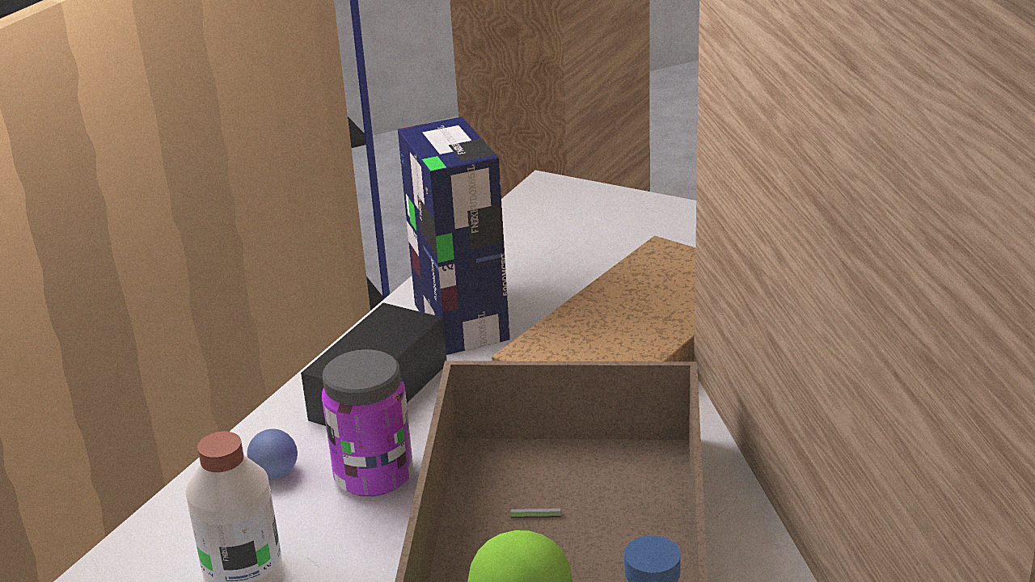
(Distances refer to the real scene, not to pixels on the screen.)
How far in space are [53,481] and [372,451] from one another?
47.4 centimetres

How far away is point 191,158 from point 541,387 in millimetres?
544

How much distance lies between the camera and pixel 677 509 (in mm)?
1084

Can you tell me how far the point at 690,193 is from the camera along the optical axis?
3.175 meters

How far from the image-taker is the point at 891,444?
84.6 cm

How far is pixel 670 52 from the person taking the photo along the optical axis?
381.2 centimetres

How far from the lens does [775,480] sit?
3.510ft

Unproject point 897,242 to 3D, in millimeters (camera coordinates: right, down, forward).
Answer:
(211, -27, 797)

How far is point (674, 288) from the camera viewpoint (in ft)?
4.305

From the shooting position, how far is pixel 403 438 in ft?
3.635

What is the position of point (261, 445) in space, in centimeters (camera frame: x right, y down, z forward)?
(-20.1, 12.1, 112.5)

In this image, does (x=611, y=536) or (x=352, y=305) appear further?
(x=352, y=305)

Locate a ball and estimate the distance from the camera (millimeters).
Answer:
(273,452), 1123 millimeters

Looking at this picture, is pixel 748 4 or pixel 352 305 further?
pixel 352 305

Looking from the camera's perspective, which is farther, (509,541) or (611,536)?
(611,536)

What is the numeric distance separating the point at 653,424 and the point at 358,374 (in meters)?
0.244

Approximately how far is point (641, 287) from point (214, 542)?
489mm

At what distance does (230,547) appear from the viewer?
3.279 feet
